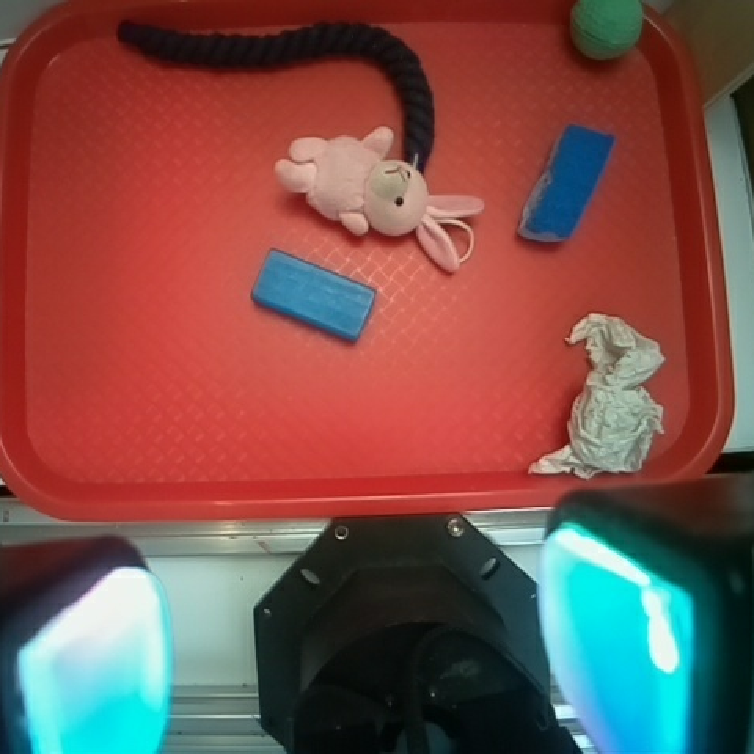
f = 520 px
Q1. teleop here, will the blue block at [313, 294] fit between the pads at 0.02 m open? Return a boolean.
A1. False

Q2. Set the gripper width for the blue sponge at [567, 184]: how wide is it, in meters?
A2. Around 0.031 m across.

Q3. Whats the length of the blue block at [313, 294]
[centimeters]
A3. It's 6.5 cm long.

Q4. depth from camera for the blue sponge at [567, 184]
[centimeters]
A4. Close to 28.7 cm.

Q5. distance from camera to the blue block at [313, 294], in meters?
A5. Roughly 0.285 m.

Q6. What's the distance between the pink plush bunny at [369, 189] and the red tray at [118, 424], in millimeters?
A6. 191 mm

